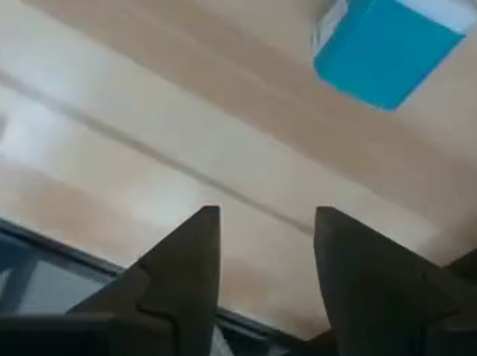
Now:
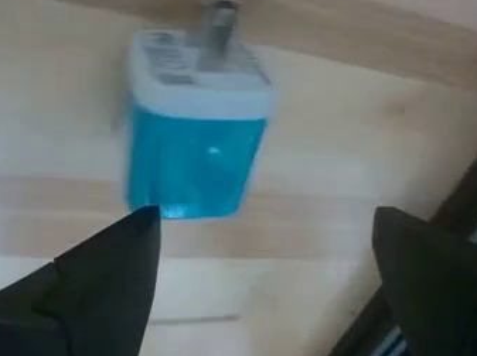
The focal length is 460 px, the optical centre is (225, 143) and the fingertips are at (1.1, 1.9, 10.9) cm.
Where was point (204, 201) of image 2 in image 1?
[373, 88]
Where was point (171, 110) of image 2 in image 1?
out of view
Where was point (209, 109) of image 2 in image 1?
[428, 6]
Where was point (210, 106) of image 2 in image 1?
[428, 5]
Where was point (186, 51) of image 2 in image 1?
out of view
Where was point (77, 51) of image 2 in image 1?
out of view
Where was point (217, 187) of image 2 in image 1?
[391, 80]
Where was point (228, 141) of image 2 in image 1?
[424, 42]
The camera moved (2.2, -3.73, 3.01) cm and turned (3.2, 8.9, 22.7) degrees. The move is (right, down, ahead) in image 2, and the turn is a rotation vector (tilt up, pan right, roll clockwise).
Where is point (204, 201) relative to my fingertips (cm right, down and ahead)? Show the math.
In image 1: (373, 88)
Lens distortion: small
Without the rotation = (373, 88) rotated by (-3.2, -8.9, -22.7) degrees = (272, 78)
Shift in y = 78 - 201 = -123 px
Pixels from centre = 78 - 143 = -65 px
Depth = (focal length * move down - pixels from centre * move ahead) / shift = (460 * (-3.73) - (-65) * 3.01) / (-123) = (-1715.8 - (-195.65)) / (-123) = -1520.15 / (-123) = 12.4 cm
Right of the camera = (x - centre x) * depth / focal length = (204 - 225) * 12.4 / 460 = -0.6 cm
Down from the camera = (y - centre y) * depth / focal length = (201 - 143) * 12.4 / 460 = 1.6 cm
Offset = (right, down, depth) - fingertips = (-0.6, 1.6, 12.4) - (1.1, 1.9, 10.9) = (-1.7, -0.3, 1.5) cm
Between the fingers? maybe
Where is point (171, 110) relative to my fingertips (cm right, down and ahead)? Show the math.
In image 1: out of view, so can't triangulate
Depth by eye ~ 10.0 cm
Right of the camera = (x - centre x) * depth / focal length = (171 - 225) * 10.0 / 460 = -1.2 cm
Down from the camera = (y - centre y) * depth / focal length = (110 - 143) * 10.0 / 460 = -0.7 cm
Offset = (right, down, depth) - fingertips = (-1.2, -0.7, 10.0) - (1.1, 1.9, 10.9) = (-2.3, -2.6, -0.9) cm
Between the fingers? no
